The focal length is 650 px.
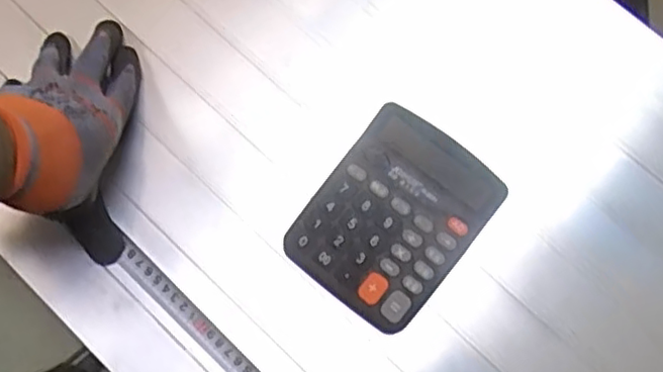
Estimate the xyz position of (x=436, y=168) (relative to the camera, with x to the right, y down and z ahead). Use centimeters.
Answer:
(7.9, -1.3, 48.9)

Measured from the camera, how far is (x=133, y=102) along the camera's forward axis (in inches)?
20.36

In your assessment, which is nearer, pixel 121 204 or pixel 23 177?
pixel 23 177

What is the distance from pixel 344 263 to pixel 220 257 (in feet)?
0.381

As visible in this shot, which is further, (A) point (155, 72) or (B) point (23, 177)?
(A) point (155, 72)

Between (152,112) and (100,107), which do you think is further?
(152,112)

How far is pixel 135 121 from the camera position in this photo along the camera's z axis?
20.57 inches

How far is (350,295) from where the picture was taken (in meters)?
0.491

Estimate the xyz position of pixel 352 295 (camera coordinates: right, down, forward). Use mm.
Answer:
(16, 83, 489)

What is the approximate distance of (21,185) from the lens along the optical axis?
39.9cm

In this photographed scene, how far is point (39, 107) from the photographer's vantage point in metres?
0.446

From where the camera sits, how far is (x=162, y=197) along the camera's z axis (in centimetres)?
53.6

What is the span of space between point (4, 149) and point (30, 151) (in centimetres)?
1.5

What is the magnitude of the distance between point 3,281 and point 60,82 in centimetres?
98.5

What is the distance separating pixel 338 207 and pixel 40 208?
0.211 metres

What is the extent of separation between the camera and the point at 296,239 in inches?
19.63

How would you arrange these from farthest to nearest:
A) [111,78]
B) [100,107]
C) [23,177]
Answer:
[111,78]
[100,107]
[23,177]

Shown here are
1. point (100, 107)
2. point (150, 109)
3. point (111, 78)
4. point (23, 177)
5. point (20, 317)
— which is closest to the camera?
point (23, 177)

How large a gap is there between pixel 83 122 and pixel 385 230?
23.1 cm

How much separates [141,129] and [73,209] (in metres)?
0.098

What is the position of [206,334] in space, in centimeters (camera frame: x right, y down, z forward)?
(-9.6, 11.4, 49.8)

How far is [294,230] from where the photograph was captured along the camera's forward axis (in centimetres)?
50.1

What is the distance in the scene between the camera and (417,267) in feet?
1.592
